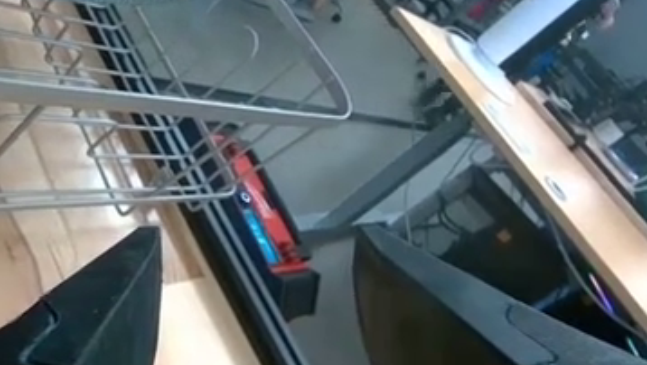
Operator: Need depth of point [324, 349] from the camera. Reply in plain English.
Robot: Close to 1.83m.
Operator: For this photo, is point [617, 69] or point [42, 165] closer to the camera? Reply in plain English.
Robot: Point [42, 165] is closer to the camera.
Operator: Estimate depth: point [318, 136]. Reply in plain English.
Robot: I'd estimate 2.76m.
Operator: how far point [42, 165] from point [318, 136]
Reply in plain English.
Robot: 2.43m
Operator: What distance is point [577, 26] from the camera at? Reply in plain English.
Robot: I'd estimate 1.86m.
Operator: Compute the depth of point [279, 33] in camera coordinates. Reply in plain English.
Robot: About 3.25m from the camera.
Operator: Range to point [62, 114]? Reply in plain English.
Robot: I'd say 0.38m.
